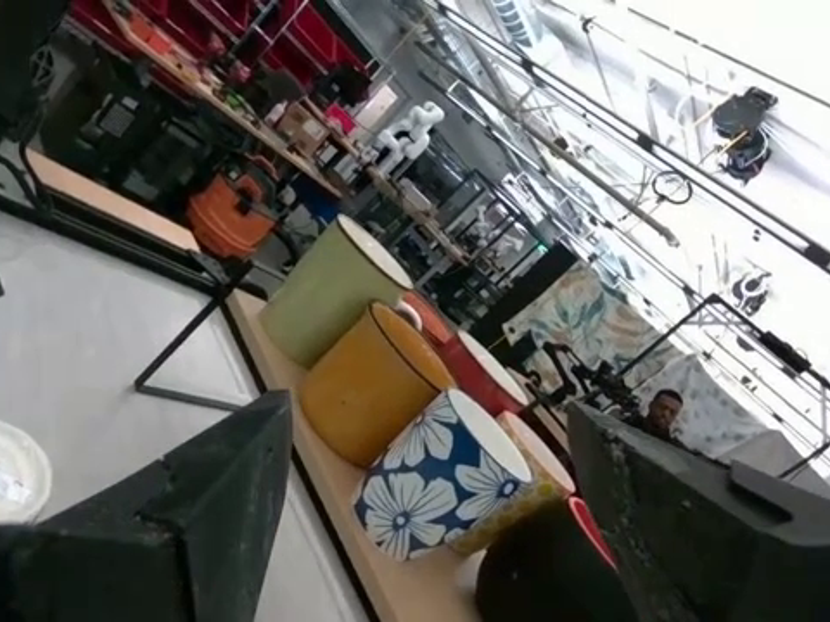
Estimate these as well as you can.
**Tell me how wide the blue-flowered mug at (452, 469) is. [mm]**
Roughly 72 millimetres.

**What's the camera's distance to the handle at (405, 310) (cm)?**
Roughly 49.8 centimetres.

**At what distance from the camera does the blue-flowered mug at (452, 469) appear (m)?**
Roughly 0.346 metres.

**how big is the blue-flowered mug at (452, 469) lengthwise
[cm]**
Roughly 11.4 centimetres.

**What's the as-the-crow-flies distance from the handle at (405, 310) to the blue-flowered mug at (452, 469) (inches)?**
Roughly 7.2 inches.

